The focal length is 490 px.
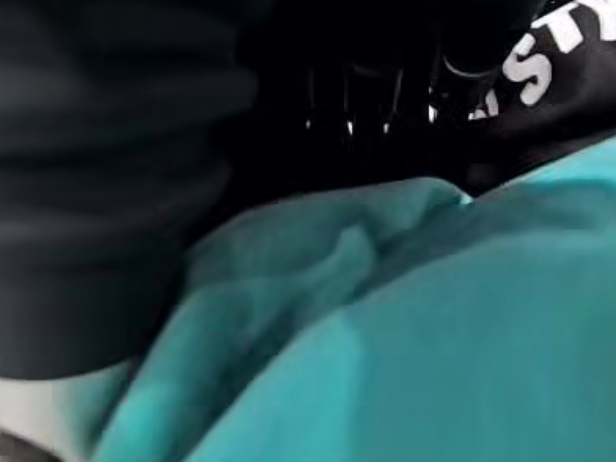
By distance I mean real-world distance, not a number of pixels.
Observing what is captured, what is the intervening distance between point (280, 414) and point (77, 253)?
1.75 inches

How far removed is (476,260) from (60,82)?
0.07 meters

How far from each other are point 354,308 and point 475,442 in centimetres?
2.2

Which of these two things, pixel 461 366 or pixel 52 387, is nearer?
pixel 461 366

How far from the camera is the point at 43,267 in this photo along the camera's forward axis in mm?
83

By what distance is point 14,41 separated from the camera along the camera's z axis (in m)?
0.09

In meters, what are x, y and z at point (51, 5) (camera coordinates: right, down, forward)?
(-0.040, -0.034, 0.084)

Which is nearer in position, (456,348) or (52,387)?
(456,348)

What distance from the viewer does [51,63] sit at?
89 millimetres

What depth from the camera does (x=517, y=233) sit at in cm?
6.1

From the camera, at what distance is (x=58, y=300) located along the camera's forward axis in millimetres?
80

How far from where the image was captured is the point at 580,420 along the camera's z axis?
0.04 meters

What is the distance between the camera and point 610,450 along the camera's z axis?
0.04 meters

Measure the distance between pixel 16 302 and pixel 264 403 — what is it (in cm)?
4.2

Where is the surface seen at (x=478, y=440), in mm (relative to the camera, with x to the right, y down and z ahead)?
(16, 20, 44)

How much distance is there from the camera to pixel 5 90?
8.9 centimetres

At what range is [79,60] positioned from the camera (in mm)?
90

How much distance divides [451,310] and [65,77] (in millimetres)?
76

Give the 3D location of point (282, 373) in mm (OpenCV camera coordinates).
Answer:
(-3, 18, 62)
